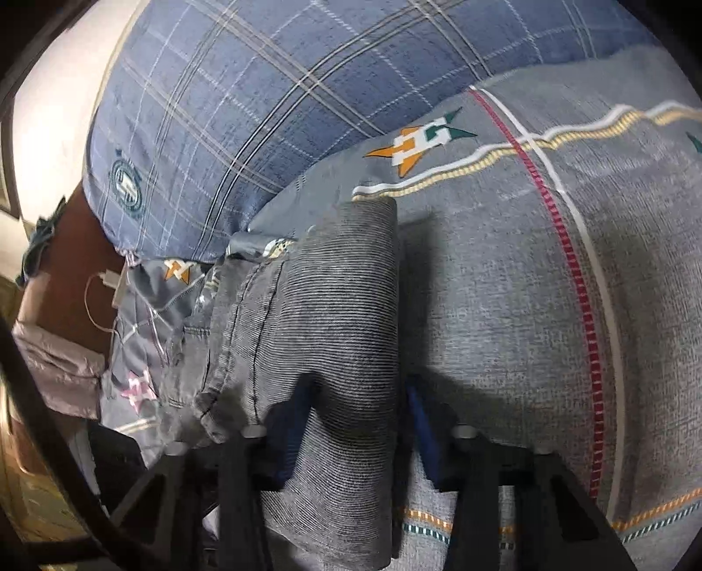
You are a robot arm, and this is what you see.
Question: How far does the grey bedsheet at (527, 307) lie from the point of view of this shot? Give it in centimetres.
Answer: 9.9

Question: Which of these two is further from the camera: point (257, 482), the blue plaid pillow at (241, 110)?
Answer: blue plaid pillow at (241, 110)

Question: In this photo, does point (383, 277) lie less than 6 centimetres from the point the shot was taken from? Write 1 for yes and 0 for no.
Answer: 0

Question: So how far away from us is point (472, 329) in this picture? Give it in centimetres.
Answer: 11.2

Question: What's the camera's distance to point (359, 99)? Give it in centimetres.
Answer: 23.1

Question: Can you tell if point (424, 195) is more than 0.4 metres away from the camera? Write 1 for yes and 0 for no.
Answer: 0

